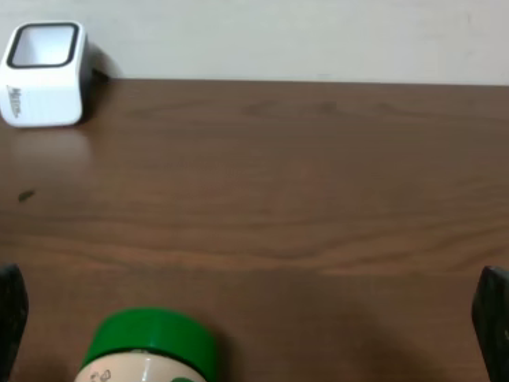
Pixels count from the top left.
[INFO] fingertip offset to the jar (cm; positive means left and down and forward): +4.1, +9.3, +7.0
